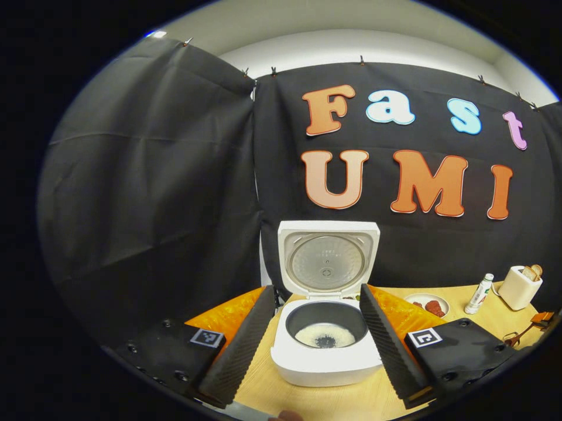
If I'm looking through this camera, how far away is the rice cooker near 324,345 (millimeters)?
Roughly 376 millimeters.
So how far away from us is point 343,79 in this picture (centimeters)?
72.4 centimeters or so.
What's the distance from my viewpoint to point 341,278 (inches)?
Approximately 17.7 inches.
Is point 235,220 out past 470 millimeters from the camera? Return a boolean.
true
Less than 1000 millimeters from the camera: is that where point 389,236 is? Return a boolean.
true
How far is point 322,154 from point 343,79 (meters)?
Straight line: 0.522 meters.
